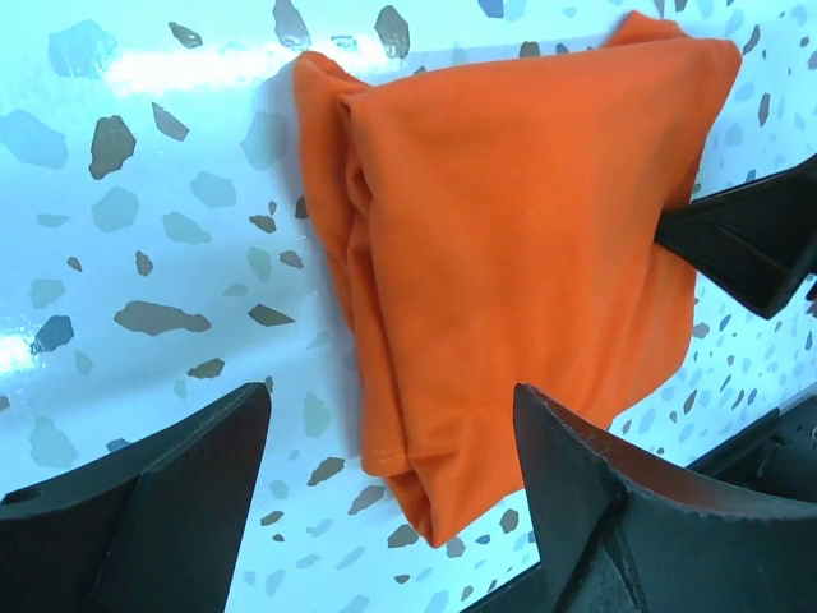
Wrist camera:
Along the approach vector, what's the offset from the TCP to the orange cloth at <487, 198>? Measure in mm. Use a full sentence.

The fingertips would draw even with the orange cloth at <487, 198> after a forward move of 83 mm.

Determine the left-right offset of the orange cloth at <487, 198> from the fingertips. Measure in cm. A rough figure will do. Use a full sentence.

The left/right gap between the gripper fingers and the orange cloth at <487, 198> measures 4 cm right.

